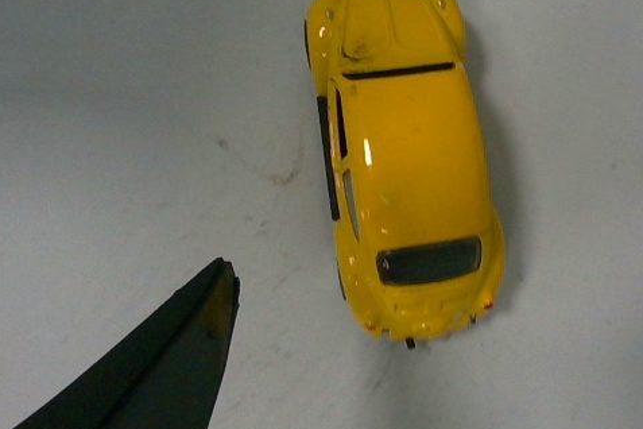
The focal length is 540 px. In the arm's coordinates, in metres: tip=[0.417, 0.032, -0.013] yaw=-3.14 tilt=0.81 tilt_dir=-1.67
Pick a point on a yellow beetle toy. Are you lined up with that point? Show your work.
Yellow beetle toy: pixel (403, 165)
Going straight down, the gripper lands at: (405, 270)
Gap right in the image: about -0.002 m
Gap up in the image: about 0.025 m
Image right, in the arm's axes = (cos(yaw), sin(yaw)) = (cos(-3.14), sin(-3.14)) = (-1.000, -0.002)
Image up, in the arm's axes = (-sin(yaw), cos(yaw)) = (0.002, -1.000)
Move = gap right * image right + gap up * image up = -0.002 * (-1.000, -0.002) + 0.025 * (0.002, -1.000) = (0.002, -0.025) m
Target = tip + move = (0.417, 0.032) + (0.002, -0.025) = (0.419, 0.007) m
Distance to move = sqrt(0.002^2 + (-0.025)^2) = 0.025 m
Lined up (within 0.02 m)? 0.025 >= 0.02, so no
